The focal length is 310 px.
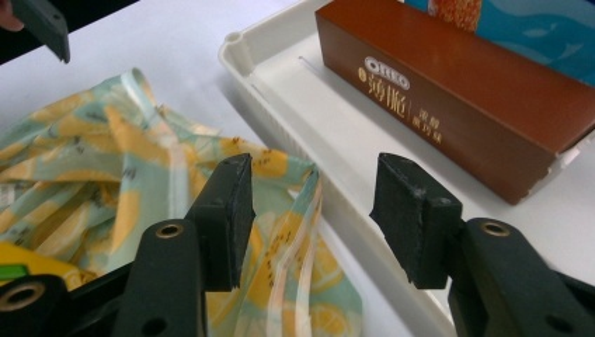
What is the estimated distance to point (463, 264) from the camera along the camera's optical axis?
7.0 centimetres

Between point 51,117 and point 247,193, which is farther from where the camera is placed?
point 51,117

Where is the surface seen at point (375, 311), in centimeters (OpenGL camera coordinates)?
(4.3, -7.9, -16.7)

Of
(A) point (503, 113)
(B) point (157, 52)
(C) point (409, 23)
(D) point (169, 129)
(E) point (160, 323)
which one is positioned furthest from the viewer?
(B) point (157, 52)

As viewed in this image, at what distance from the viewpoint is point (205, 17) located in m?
0.373

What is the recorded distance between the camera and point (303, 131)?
245 millimetres

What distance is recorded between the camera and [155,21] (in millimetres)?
389

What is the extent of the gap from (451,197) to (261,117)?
0.649ft

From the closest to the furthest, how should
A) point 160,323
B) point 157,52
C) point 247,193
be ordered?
point 160,323 → point 247,193 → point 157,52

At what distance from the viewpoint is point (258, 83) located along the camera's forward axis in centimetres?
28.5

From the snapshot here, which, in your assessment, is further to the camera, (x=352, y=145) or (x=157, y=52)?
(x=157, y=52)

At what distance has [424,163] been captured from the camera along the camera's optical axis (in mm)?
210

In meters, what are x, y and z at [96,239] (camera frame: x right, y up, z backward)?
(-0.143, -0.051, -0.215)

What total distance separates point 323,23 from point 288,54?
0.229ft

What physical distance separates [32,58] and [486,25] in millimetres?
497

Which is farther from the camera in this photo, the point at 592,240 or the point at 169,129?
the point at 592,240

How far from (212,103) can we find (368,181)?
163 millimetres

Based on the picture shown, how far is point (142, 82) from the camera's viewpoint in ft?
0.578

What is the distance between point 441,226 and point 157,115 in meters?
0.132

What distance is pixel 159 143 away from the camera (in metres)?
0.119

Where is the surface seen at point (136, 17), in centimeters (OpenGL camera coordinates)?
(-21.3, 20.1, -40.3)

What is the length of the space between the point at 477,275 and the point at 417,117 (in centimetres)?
16.3

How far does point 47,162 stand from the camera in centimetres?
18.9
